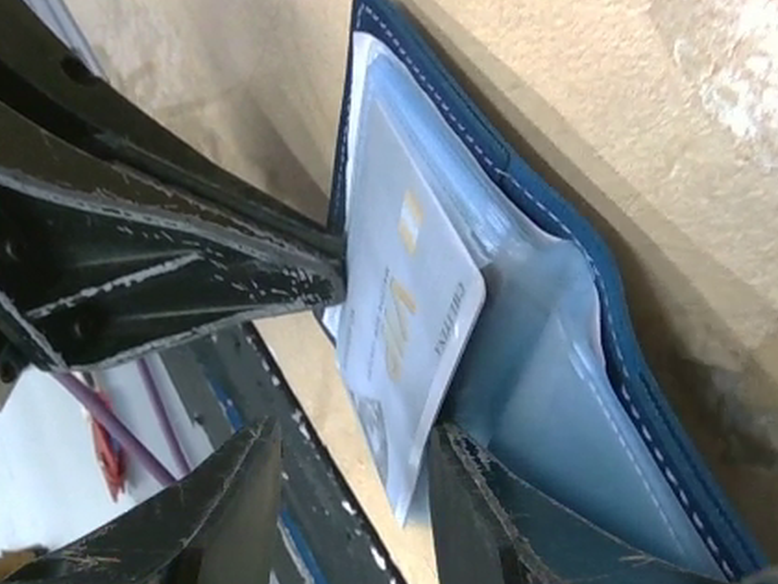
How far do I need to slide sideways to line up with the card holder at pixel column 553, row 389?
Right by 1.2 in

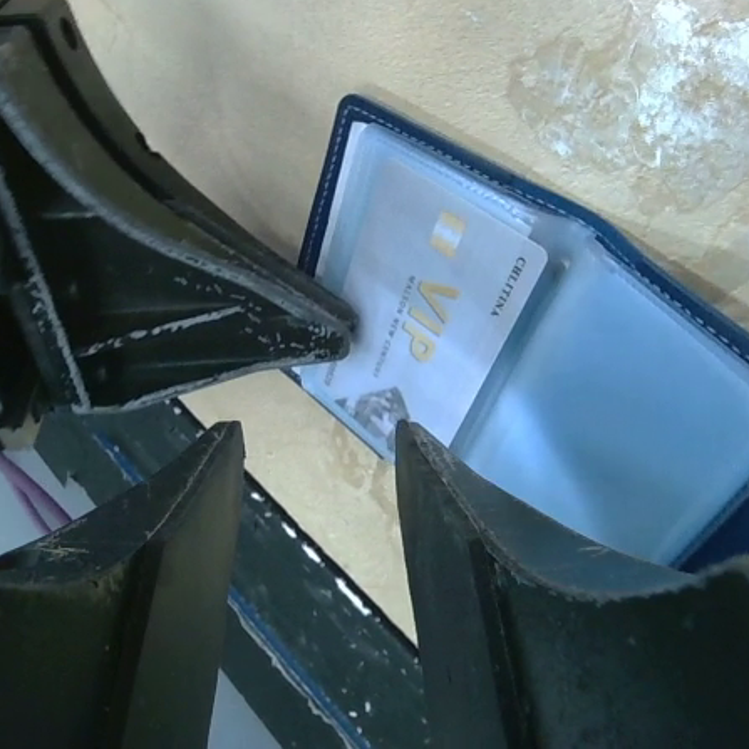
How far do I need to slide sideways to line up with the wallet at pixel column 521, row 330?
Right by 2.1 in

